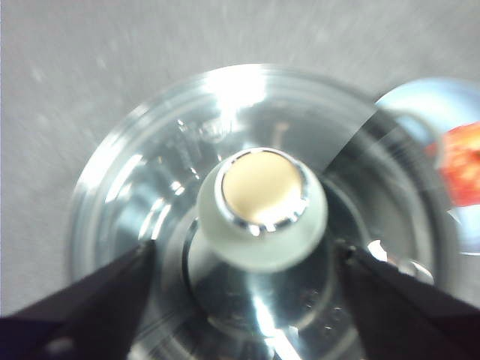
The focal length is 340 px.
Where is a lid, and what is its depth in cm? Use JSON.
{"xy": [214, 307], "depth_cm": 29.9}
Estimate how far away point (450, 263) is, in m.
0.211
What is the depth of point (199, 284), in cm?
30.5
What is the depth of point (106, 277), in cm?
9.7
